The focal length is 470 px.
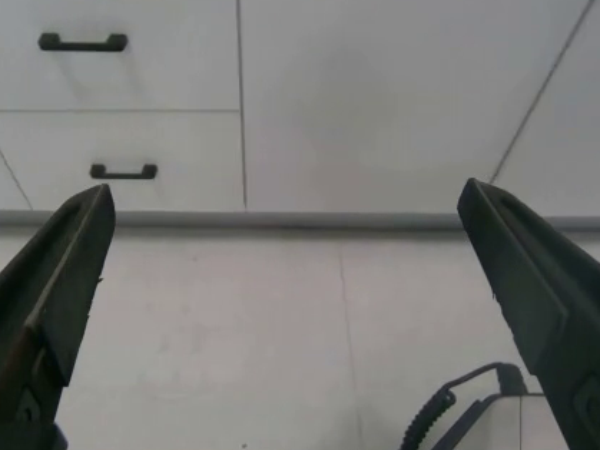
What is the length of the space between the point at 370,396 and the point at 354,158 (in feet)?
1.15

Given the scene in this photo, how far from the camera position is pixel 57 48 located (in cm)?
49.5

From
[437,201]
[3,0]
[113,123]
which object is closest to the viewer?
[3,0]

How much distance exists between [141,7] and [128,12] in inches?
0.63

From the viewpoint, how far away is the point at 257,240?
859mm

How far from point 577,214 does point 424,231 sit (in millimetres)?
249

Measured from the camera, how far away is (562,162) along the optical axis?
0.72 metres

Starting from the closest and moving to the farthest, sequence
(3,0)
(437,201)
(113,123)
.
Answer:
(3,0) < (113,123) < (437,201)

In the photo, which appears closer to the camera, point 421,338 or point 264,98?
point 264,98

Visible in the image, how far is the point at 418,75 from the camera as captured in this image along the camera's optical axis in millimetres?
583

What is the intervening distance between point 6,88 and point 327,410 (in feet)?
2.02

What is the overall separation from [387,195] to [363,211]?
0.05m

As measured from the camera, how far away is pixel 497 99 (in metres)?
0.62

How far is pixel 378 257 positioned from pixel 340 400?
0.27m

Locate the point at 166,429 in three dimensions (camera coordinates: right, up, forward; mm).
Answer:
(-188, -288, 642)

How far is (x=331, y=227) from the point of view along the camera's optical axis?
89.4cm

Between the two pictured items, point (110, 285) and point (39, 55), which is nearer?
point (39, 55)

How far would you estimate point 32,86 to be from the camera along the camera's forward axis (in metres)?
0.55

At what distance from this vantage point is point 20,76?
0.54 meters

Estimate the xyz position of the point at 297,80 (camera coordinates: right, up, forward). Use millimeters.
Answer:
(-5, 176, 576)

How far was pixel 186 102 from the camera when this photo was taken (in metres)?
0.59

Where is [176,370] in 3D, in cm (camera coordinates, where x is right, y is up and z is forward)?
(-18.7, -22.1, 69.4)
